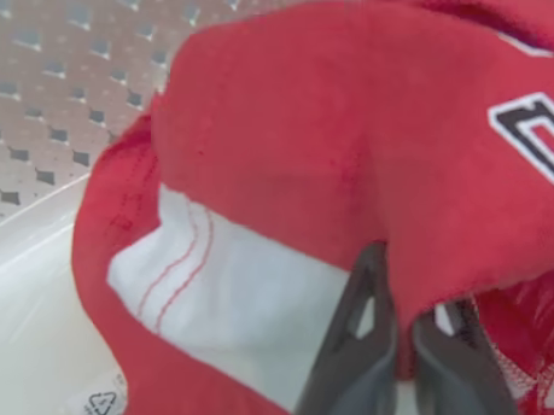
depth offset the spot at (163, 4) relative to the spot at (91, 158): -0.055 m.
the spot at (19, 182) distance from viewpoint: 0.214 m.
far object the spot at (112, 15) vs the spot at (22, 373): The spot at (22, 373).
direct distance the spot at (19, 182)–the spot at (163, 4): 0.084 m.
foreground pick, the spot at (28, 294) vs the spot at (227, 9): The spot at (227, 9).
